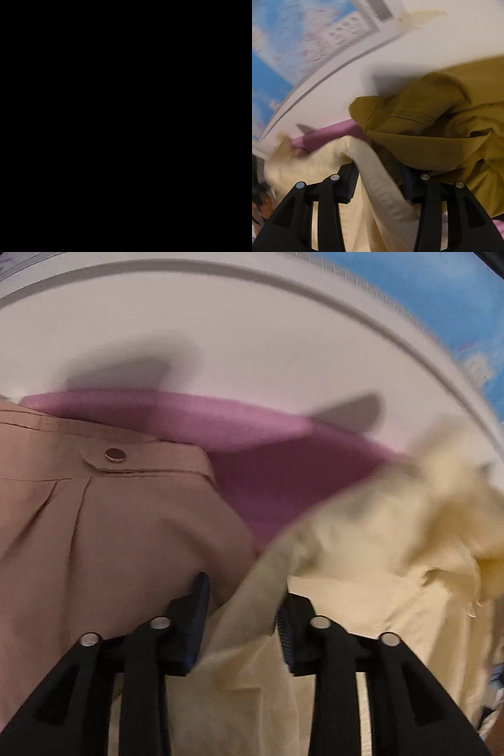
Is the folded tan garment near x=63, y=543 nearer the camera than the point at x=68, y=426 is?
yes
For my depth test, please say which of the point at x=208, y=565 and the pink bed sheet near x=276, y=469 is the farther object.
That would be the pink bed sheet near x=276, y=469.
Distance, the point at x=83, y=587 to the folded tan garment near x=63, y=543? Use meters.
That's roughly 0.024 metres.
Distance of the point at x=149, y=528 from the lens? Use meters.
The depth is 0.110 metres.
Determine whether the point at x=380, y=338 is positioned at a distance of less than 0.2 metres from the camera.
yes
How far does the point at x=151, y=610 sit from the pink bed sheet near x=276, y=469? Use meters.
It comes to 0.124 metres.
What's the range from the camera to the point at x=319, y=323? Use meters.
0.088 metres from the camera.
